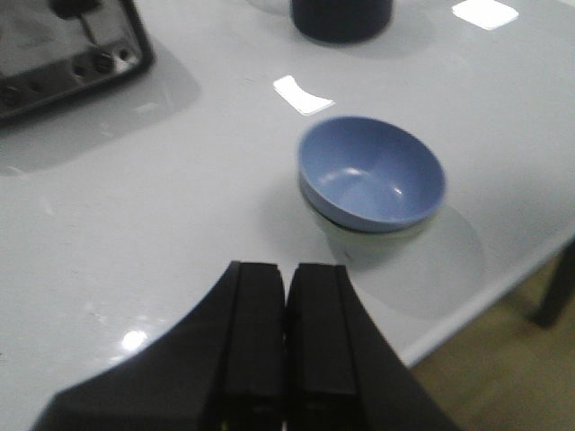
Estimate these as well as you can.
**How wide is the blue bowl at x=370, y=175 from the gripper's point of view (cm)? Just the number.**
12.9

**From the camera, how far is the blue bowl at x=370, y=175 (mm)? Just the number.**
451

